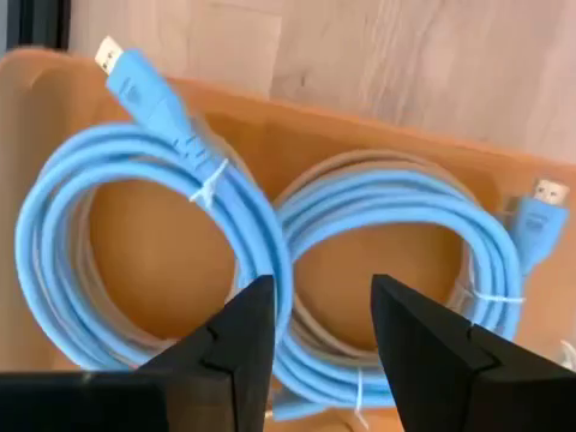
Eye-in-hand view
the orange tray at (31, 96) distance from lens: 0.20 m
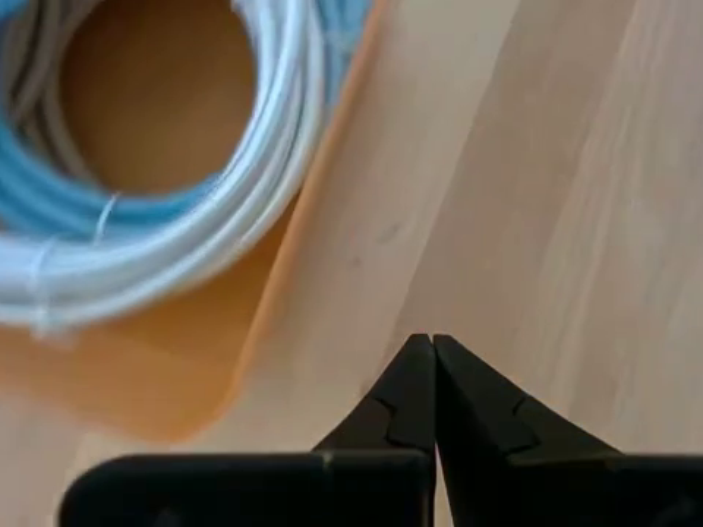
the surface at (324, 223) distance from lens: 0.19 m
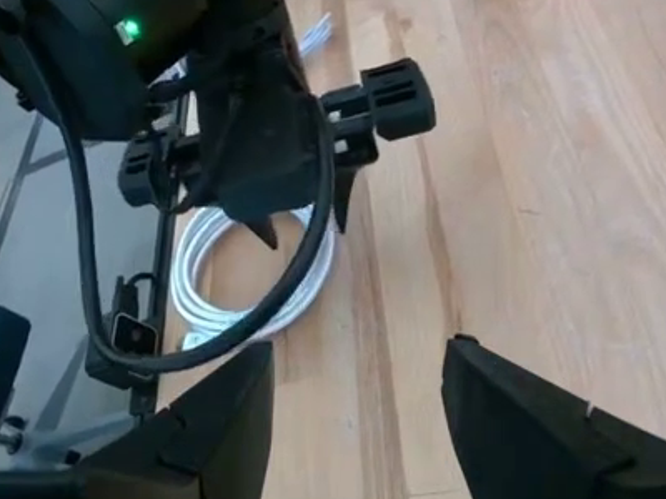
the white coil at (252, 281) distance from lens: 0.42 m
